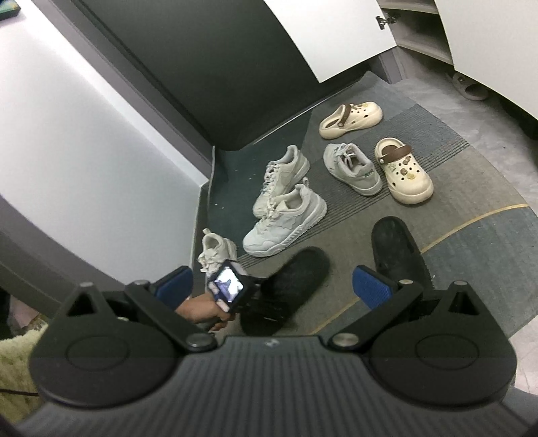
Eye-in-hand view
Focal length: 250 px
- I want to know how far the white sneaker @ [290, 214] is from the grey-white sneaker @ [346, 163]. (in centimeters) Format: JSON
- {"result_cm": 21.7}
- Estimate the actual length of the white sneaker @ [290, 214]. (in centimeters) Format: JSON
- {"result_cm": 27.6}
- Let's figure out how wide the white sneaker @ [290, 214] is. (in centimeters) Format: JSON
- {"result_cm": 13.6}
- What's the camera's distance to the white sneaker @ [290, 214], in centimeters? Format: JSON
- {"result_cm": 69.9}
